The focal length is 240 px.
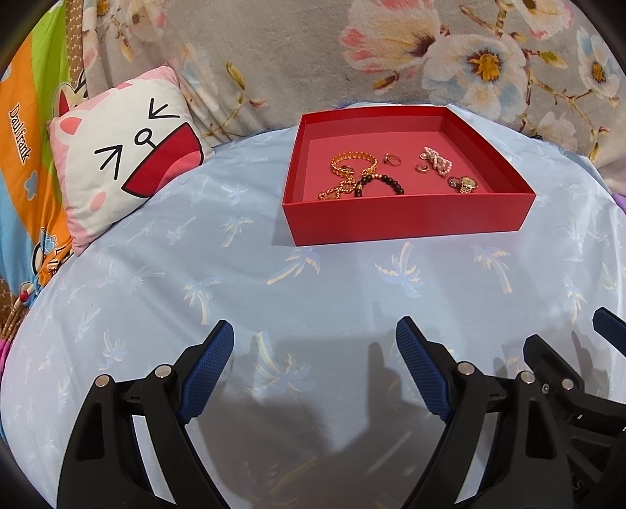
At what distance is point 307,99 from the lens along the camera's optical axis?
405mm

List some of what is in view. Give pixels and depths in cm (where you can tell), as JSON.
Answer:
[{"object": "grey floral blanket", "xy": [391, 51]}, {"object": "shallow red box", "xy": [407, 219], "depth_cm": 18.7}, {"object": "gold watch", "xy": [468, 183], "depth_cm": 22.2}, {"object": "black bead bracelet", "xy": [380, 184]}]

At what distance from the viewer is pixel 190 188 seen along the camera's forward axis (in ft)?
1.156

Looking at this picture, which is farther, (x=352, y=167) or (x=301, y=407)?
(x=352, y=167)

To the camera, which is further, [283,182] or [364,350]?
[283,182]

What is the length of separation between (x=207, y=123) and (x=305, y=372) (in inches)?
23.04

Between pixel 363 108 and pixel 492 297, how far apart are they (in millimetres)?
323

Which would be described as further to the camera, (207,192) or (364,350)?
(207,192)

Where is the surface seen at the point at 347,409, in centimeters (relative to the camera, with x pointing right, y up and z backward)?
(1.9, -8.5, -11.1)

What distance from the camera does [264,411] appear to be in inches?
4.53

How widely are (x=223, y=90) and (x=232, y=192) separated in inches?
11.58

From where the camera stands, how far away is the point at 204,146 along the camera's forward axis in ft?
1.454

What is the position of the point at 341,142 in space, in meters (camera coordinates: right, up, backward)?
(0.045, 0.175, -0.346)

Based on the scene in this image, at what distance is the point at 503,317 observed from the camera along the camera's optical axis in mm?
129

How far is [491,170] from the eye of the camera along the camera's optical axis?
0.221 meters

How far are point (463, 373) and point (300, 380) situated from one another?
94 mm

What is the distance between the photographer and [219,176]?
1.109 ft

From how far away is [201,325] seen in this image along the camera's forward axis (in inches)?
6.53
